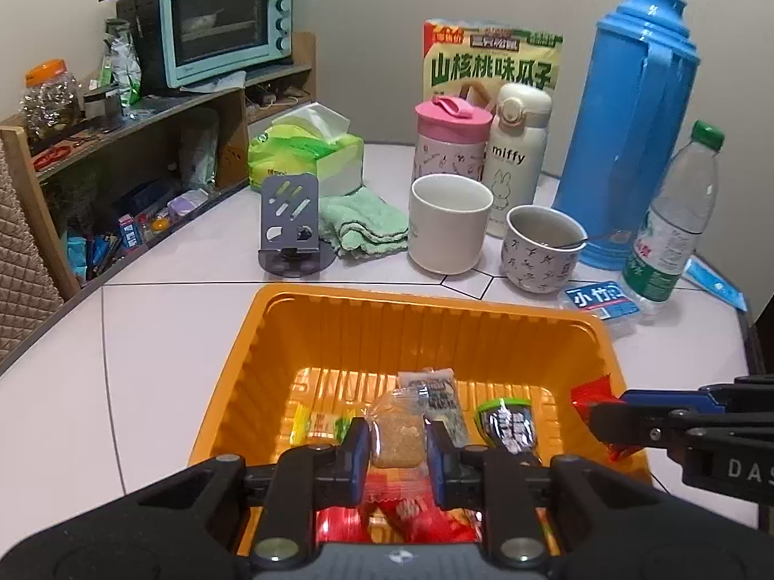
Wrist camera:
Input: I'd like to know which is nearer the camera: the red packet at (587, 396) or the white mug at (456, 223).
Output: red packet
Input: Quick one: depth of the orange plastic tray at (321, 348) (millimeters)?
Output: 334
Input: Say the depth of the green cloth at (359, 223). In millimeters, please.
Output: 442
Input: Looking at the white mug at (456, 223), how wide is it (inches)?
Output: 3.1
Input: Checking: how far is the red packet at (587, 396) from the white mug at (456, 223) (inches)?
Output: 9.5
